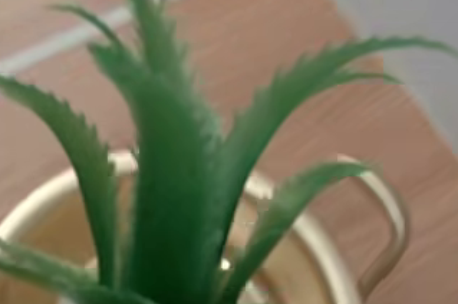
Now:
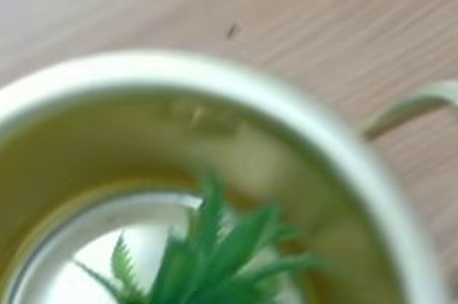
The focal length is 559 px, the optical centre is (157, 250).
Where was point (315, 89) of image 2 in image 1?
[274, 164]
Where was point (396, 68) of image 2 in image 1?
[333, 145]
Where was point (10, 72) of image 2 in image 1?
[50, 167]
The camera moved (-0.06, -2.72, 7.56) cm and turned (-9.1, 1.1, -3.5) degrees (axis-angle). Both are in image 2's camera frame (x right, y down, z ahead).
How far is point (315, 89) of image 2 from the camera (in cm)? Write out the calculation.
Match in image 1: (274, 164)
Lens distortion: small
With the camera's turn undone = (274, 164) rotated by (9.1, -1.1, 3.5) degrees = (275, 78)
Disparity in x = 275 - 315 = -40 px
Pixels from centre = 275 - 157 = 118 px
Depth = (focal length * move right - pixels from centre * move ahead) / disparity = (559 * (-0.06) - 118 * 7.56) / (-40) = (-33.54 - 892.08) / (-40) = -925.62 / (-40) = 23.1 cm
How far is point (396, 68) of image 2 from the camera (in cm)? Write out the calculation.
Match in image 1: (333, 145)
Lens distortion: small
With the camera's turn undone = (333, 145) rotated by (9.1, -1.1, 3.5) degrees = (337, 62)
Disparity in x = 337 - 396 = -59 px
Pixels from centre = 337 - 157 = 180 px
Depth = (focal length * move right - pixels from centre * move ahead) / disparity = (559 * (-0.06) - 180 * 7.56) / (-59) = (-33.54 - 1360.8) / (-59) = -1394.34 / (-59) = 23.6 cm
